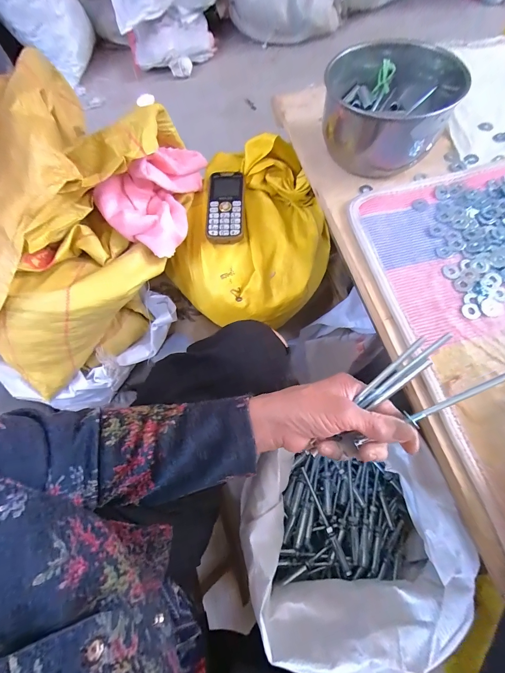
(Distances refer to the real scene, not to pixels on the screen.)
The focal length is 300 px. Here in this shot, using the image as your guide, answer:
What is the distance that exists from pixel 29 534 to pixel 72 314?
0.28m

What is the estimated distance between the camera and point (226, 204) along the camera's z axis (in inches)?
18.38

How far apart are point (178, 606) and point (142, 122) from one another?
1.943ft

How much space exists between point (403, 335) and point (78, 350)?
468mm

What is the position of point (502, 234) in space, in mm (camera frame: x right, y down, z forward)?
(303, -123, 360)

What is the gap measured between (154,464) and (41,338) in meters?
0.28

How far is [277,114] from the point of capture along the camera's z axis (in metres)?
0.53

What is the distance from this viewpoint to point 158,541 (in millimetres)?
330

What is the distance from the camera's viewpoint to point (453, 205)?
38.9 centimetres

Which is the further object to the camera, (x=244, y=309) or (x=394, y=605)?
(x=244, y=309)

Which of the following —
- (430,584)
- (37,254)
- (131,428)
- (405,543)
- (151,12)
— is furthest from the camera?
(151,12)

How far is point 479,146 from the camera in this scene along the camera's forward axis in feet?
1.45

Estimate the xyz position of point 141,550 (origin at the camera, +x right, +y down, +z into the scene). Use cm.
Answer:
(-12.3, 23.7, 32.9)

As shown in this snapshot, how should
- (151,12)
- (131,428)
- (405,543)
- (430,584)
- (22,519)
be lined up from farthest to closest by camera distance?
(151,12)
(405,543)
(430,584)
(131,428)
(22,519)

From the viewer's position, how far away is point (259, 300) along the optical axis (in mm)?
465

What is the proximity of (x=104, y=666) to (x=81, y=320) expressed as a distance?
0.37 metres

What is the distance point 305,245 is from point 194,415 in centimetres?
31.9

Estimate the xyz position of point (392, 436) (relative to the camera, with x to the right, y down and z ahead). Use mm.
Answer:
(119, 86, 253)

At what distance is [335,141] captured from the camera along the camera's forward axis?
43.6 centimetres

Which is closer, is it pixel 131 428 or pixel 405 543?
pixel 131 428

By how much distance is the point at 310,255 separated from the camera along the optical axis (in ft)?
1.54

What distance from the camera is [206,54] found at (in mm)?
1527

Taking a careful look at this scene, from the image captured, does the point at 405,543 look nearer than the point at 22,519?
No
